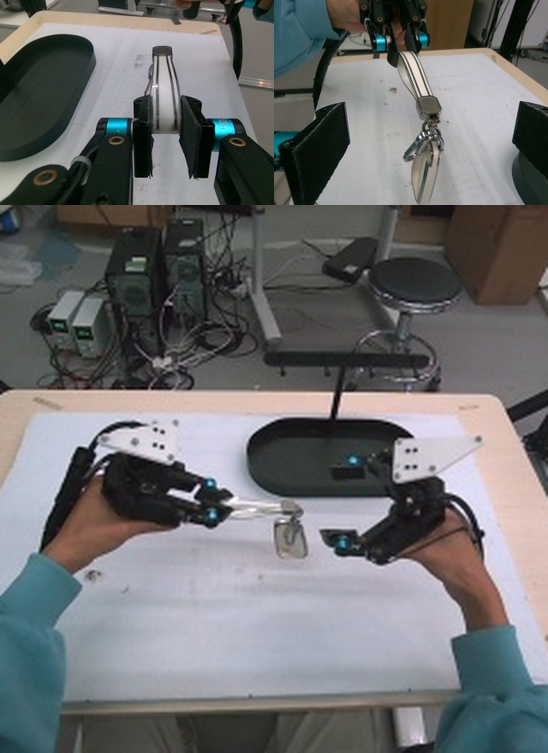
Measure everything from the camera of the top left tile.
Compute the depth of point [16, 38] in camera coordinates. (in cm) 51.3 centimetres
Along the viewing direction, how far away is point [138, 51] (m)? 0.444 metres
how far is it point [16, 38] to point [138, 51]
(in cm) 33.5 centimetres
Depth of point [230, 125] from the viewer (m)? 0.075 metres
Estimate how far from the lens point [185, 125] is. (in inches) 3.4 inches
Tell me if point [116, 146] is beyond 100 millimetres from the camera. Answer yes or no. no
